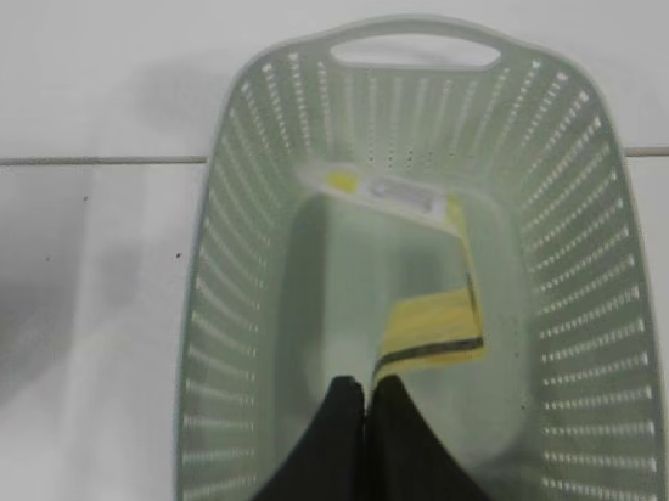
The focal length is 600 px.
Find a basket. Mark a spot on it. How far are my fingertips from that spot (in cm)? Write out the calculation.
Where the fingertips would meet: pixel (361, 394), depth ≈ 12.1 cm
Basket: pixel (552, 422), depth ≈ 26.1 cm
Forward = object depth - fingertip depth = 26.1 - 12.1 = 14.0 cm
Right of the fingertips ≈ 8.2 cm
Down from the fingertips ≈ 4.1 cm
Total distance = √(forward² + right² + down²) = √(14.0² + 8.2² + 4.1²) = 16.7 cm
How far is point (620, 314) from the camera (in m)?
0.22
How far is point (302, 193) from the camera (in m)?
0.30
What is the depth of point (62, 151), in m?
0.31
